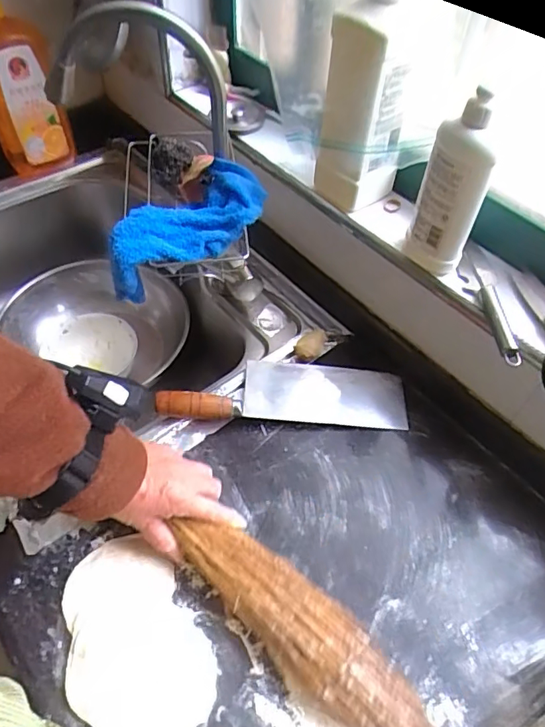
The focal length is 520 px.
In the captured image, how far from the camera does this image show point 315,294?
0.746 meters

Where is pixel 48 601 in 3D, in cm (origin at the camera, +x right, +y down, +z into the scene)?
(-22.0, 23.3, 50.9)

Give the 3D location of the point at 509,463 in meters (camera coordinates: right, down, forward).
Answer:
(0.280, 0.118, 0.611)

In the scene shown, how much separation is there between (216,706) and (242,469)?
0.759 ft

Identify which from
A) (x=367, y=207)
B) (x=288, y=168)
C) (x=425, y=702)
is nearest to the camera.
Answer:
(x=425, y=702)

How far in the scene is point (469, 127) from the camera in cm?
48.0

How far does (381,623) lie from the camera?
50.5 cm

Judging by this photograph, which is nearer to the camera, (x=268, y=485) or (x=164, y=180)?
(x=268, y=485)

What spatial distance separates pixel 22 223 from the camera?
0.928 m

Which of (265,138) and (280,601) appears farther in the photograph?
(265,138)

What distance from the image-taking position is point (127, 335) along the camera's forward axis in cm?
88.1

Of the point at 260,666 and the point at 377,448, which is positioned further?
the point at 377,448

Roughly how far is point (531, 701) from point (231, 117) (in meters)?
0.809

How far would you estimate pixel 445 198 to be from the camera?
1.712ft

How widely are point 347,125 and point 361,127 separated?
2.1cm

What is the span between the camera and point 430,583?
531mm

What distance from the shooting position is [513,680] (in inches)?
18.95

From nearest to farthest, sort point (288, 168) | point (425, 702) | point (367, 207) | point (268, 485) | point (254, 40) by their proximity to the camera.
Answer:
point (425, 702) < point (268, 485) < point (367, 207) < point (288, 168) < point (254, 40)

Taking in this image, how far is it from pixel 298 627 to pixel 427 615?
5.65 inches

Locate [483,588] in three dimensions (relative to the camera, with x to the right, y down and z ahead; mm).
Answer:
(215, 230, 529)

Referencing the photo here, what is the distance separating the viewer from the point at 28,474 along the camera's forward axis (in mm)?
394

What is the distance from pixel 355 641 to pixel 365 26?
1.889 feet

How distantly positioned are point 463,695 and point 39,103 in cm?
99.0
